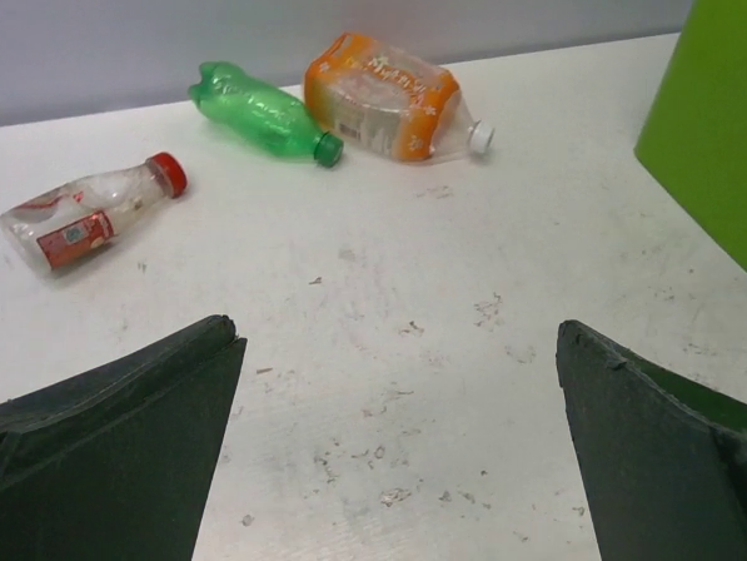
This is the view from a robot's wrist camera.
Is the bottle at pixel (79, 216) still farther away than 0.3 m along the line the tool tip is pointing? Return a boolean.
false
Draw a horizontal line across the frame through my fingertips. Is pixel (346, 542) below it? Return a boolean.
True.
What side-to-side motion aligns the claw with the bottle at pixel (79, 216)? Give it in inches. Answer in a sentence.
The sideways correction needed to align the end effector with the bottle at pixel (79, 216) is 10.7 in left.
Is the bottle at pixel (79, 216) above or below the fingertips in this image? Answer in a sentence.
The bottle at pixel (79, 216) appears above the fingertips in the image.
